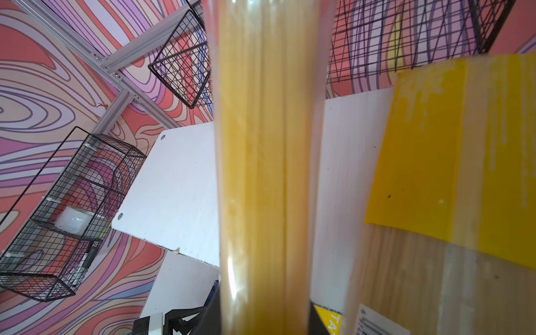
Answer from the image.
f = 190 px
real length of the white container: 75 mm
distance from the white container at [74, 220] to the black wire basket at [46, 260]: 179 mm
